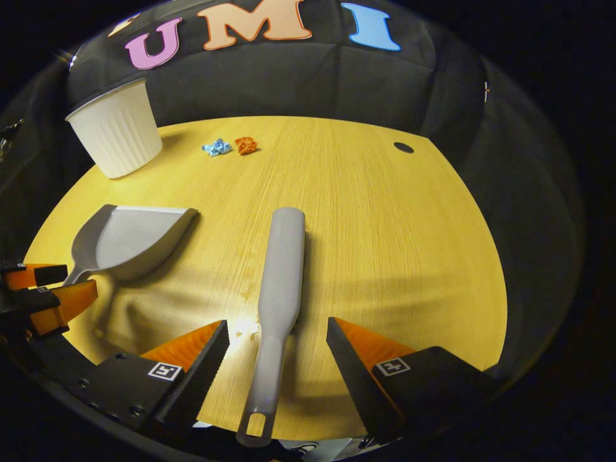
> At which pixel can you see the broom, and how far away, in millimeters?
(280,282), 169 mm
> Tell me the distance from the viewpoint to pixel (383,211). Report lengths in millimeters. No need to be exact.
303
